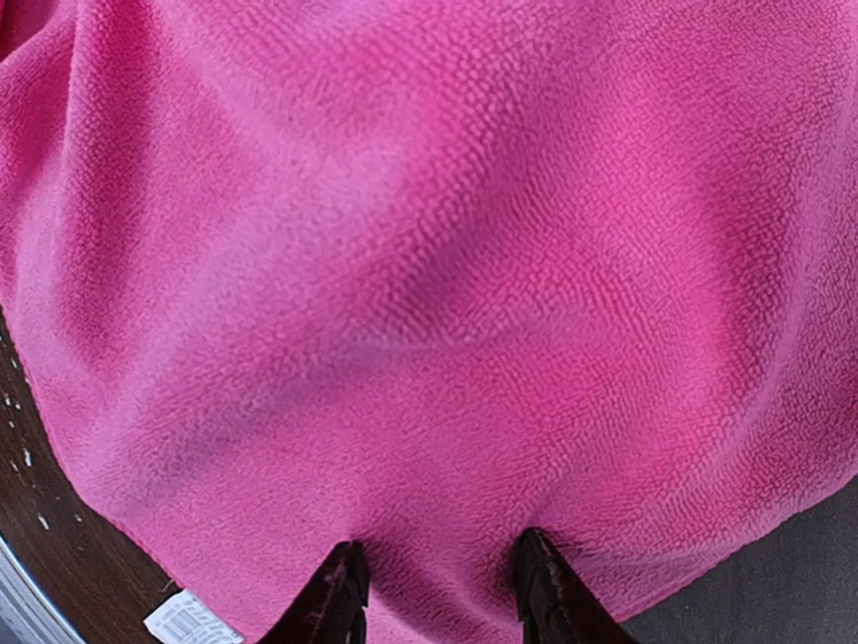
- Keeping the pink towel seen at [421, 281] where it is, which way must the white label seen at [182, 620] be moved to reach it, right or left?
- Right.
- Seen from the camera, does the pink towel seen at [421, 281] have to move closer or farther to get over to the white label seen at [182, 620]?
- Farther.
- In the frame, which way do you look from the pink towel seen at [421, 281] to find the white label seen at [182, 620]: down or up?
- Down.
